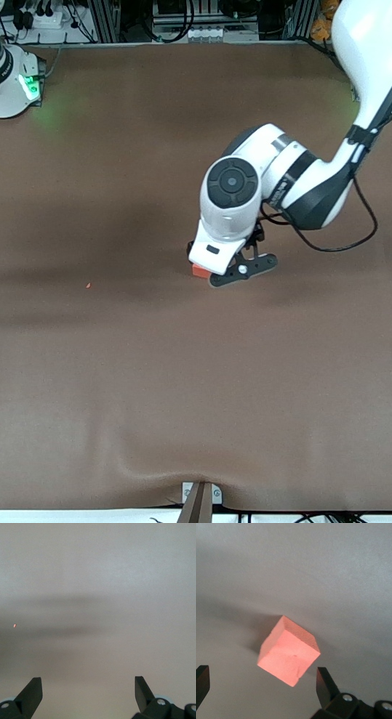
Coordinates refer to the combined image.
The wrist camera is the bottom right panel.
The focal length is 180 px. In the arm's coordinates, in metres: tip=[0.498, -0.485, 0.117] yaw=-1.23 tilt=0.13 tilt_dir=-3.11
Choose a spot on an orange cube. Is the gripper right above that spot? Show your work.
Orange cube: pixel (288, 651)
Spot straight below the gripper: (269, 642)
Offset right in the picture ≈ 0.025 m
Offset up in the picture ≈ -0.007 m
Picture right, in the arm's axes = (cos(yaw), sin(yaw)) = (cos(-1.23), sin(-1.23)) = (0.334, -0.942)
Picture up, in the arm's axes = (-sin(yaw), cos(yaw)) = (0.942, 0.334)
Move = offset right * picture right + offset up * picture up = 0.025 * (0.334, -0.942) + (-0.007) * (0.942, 0.334) = (0.002, -0.026) m
New position = tip + move = (0.498, -0.485) + (0.002, -0.026) = (0.500, -0.511) m
Length of the move = sqrt(0.002^2 + (-0.026)^2) = 0.026 m
Lined up (within 0.02 m)? 0.026 >= 0.02, so no
